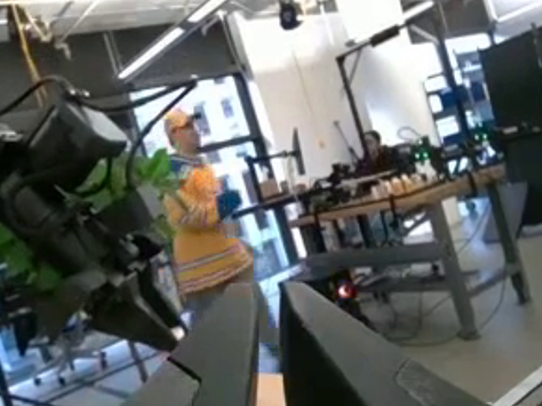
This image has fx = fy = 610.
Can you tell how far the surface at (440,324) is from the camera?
381.7 cm.

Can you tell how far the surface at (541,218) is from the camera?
519.2 cm.

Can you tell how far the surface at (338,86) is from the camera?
533.1 cm.

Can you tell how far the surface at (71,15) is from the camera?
468.7 cm.

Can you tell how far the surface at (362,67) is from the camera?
529.9 cm.

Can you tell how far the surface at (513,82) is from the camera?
518.6 cm.

